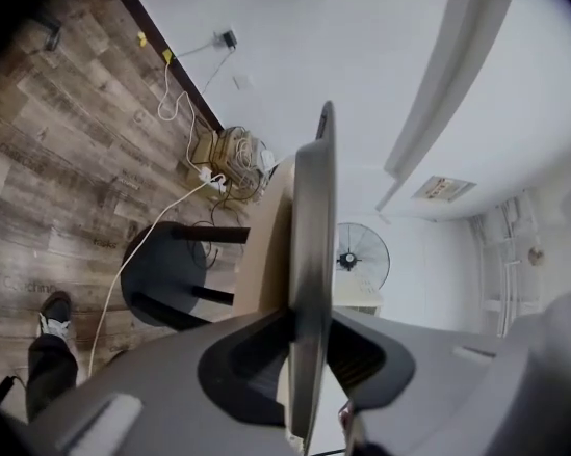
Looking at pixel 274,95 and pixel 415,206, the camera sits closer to pixel 274,95.
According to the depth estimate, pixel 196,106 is 0.799 m from the camera.
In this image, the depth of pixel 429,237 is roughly 1.539 m.
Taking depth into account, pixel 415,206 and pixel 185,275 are 2.145 m apart.
